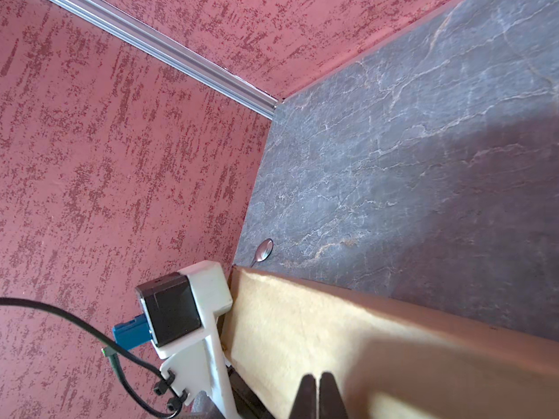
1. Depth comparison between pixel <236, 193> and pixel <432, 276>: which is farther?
pixel <236, 193>
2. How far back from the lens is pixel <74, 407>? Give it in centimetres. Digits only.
60.1
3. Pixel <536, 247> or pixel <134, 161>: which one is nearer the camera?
pixel <536, 247>
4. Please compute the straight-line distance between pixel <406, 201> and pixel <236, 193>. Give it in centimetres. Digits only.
49.4
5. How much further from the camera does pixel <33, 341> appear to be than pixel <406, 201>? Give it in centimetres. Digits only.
28.5
